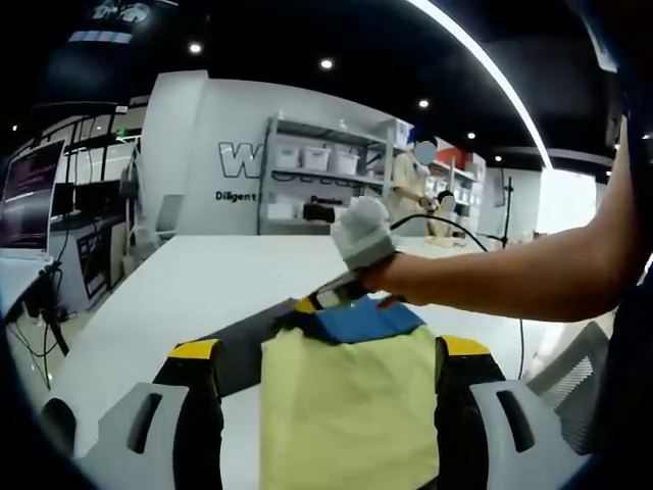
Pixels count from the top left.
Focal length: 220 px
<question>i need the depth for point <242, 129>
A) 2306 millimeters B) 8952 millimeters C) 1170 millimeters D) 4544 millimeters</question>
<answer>A</answer>
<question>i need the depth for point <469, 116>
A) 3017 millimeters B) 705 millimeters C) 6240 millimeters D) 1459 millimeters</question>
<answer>A</answer>
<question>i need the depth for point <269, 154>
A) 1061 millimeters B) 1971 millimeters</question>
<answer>B</answer>
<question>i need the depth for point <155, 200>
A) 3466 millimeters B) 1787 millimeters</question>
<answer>B</answer>
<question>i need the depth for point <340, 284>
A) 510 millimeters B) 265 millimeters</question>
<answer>B</answer>
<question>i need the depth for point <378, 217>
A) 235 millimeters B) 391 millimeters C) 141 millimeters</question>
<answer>A</answer>
